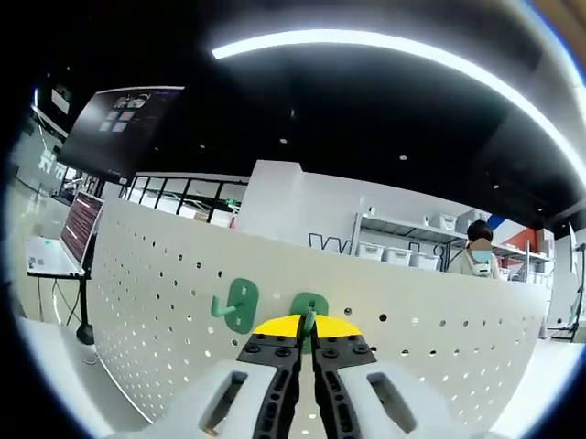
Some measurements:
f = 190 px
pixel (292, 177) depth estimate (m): 2.83
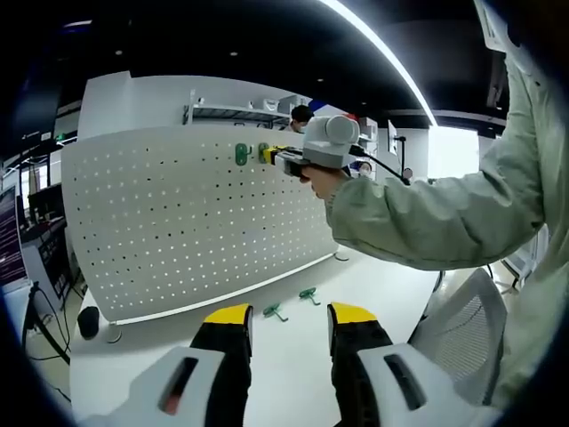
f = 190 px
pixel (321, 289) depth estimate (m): 0.44
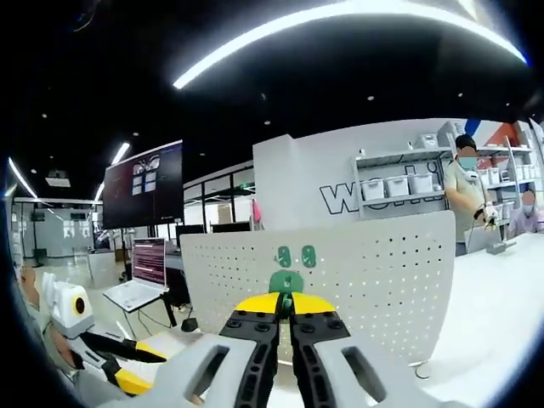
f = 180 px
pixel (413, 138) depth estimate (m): 2.20
